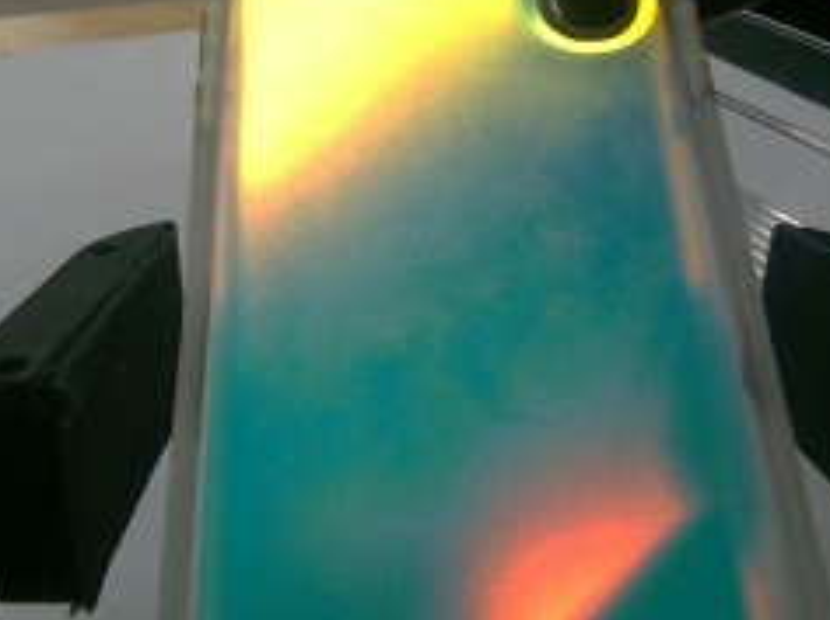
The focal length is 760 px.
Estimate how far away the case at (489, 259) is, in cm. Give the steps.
Actual size ≈ 6.5 cm
Edges: (190, 259), (747, 259)
Size in pixels = 747 - 190 = 557 px
Distance = focal length × actual size / size in pixels = 760 × 6.5 / 557 = 8.9 cm
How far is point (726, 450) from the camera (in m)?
0.079
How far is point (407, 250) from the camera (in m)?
0.090
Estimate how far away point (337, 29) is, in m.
0.103
